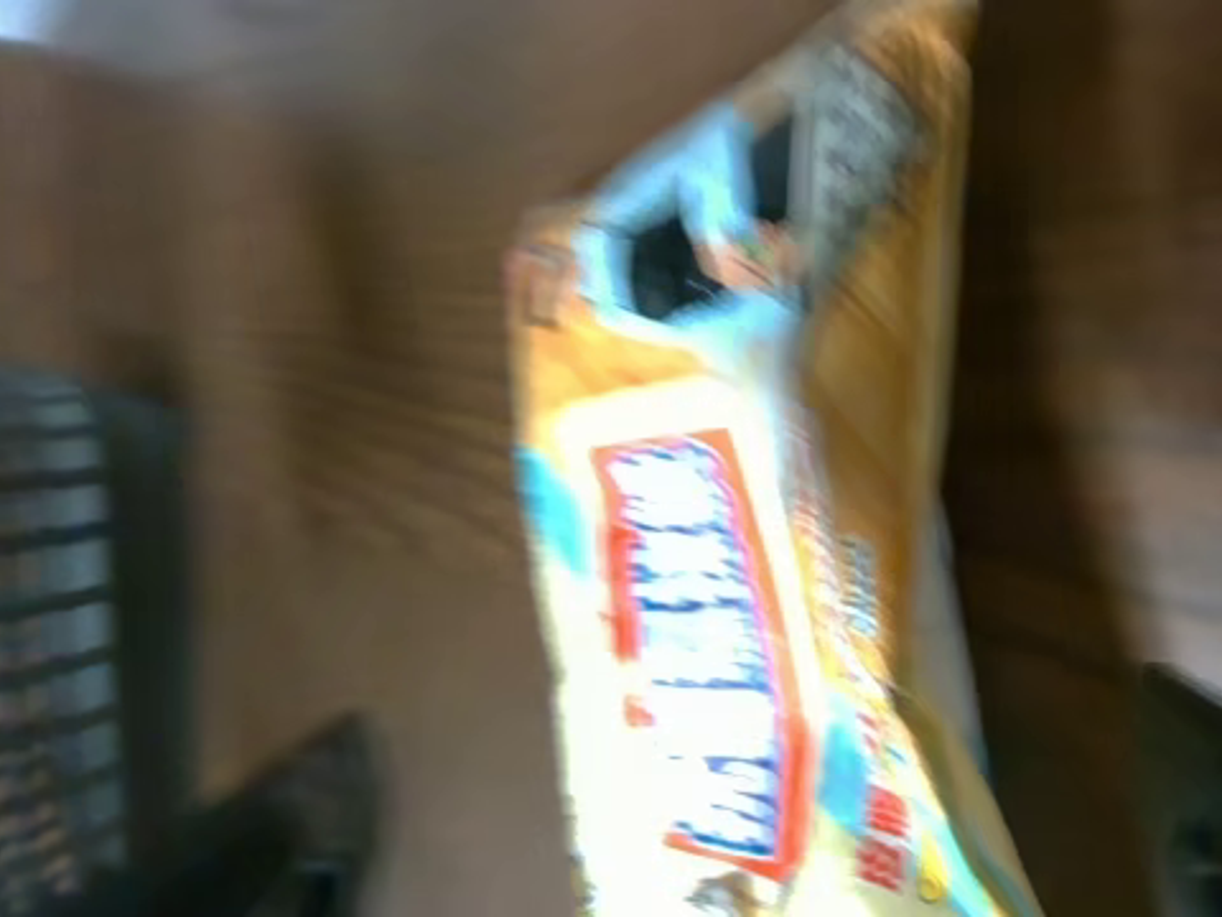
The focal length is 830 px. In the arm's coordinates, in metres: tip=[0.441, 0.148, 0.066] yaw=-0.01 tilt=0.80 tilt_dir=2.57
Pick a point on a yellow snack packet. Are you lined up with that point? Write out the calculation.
Yellow snack packet: pixel (729, 294)
Going straight down, the gripper lands at: (882, 687)
Offset right in the image ≈ -0.025 m
Offset up in the image ≈ 0.059 m
Image right, in the arm's axes = (cos(yaw), sin(yaw)) = (cos(-0.01), sin(-0.01)) = (1.000, -0.010)
Image up, in the arm's axes = (-sin(yaw), cos(yaw)) = (0.010, 1.000)
Move = offset right * image right + offset up * image up = -0.025 * (1.000, -0.010) + 0.059 * (0.010, 1.000) = (-0.024, 0.059) m
Goal = tip + move = (0.441, 0.148) + (-0.024, 0.059) = (0.417, 0.207) m
Distance to move = sqrt((-0.024)^2 + 0.059^2) = 0.064 m
Lined up (within 0.02 m)? 0.064 >= 0.02, so no
